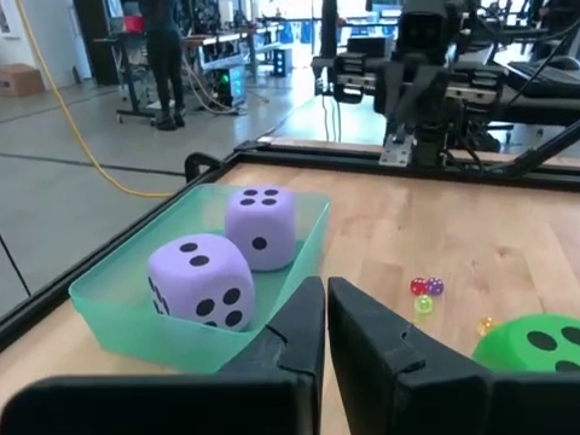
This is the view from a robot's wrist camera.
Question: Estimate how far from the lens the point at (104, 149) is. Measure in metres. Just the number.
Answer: 3.42

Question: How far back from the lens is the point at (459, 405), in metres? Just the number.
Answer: 0.04

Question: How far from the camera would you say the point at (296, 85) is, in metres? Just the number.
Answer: 5.10

